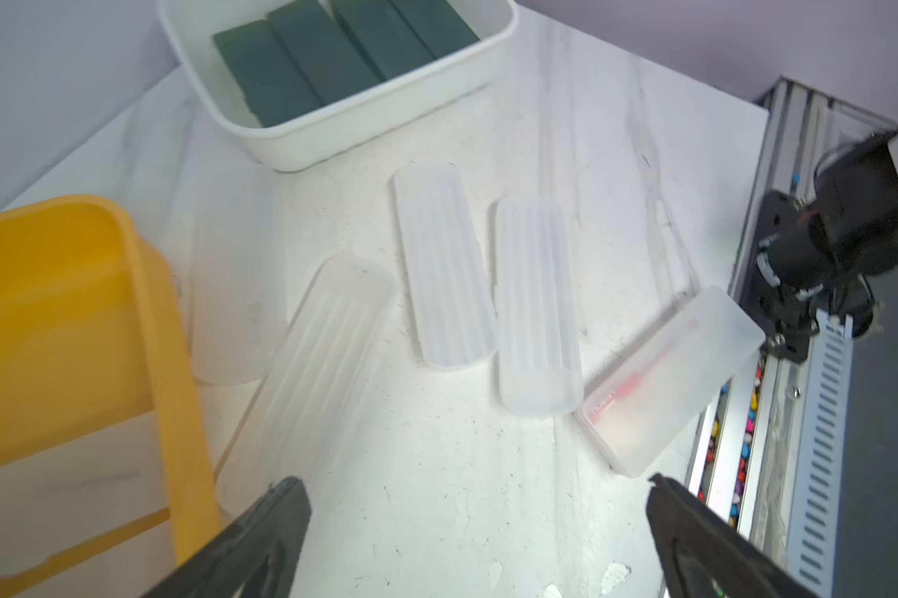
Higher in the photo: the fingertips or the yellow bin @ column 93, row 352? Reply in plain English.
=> In the photo, the yellow bin @ column 93, row 352 appears higher than the fingertips.
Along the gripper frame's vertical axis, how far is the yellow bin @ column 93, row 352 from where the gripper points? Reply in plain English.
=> The up/down offset of the yellow bin @ column 93, row 352 from the tool axis, in the gripper's frame, is 8.4 cm down.
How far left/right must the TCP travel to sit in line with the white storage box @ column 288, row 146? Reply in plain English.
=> Laterally, the white storage box @ column 288, row 146 lies away from the gripper tips by 19.6 cm left.
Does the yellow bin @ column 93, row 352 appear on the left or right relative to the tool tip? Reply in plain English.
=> The side of the gripper that the yellow bin is on is the left.
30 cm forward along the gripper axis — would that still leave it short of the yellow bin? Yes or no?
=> No.
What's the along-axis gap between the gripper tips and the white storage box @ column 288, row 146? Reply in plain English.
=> Only counting the approach direction, the white storage box @ column 288, row 146 is forward of the fingertip plane by 31.3 cm.
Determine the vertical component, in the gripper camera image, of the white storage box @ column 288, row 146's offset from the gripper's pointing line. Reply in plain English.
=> In the wrist view, the vertical jog that puts the tool tip in line with the white storage box @ column 288, row 146 is 6.3 cm up.
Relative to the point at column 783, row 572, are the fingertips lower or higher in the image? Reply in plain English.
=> In the image, the fingertips appear higher than the point at column 783, row 572.
